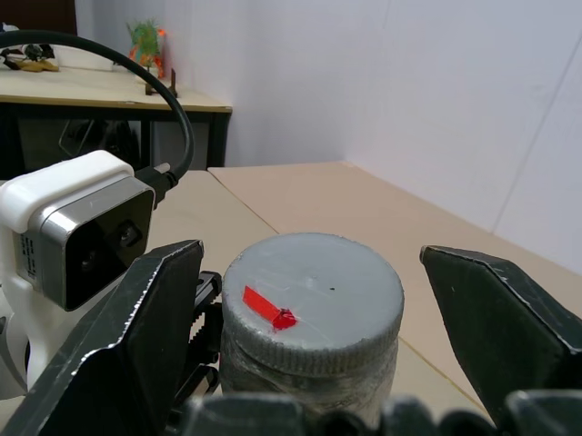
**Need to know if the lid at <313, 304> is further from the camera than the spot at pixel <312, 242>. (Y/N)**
N

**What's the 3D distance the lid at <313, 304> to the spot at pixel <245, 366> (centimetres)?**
2.0 centimetres

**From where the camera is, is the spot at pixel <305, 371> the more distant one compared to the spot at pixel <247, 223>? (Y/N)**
N

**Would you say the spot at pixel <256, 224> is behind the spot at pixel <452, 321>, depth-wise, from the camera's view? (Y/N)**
Y

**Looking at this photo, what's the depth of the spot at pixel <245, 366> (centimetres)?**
7.8 centimetres

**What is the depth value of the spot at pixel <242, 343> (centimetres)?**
7.5 centimetres

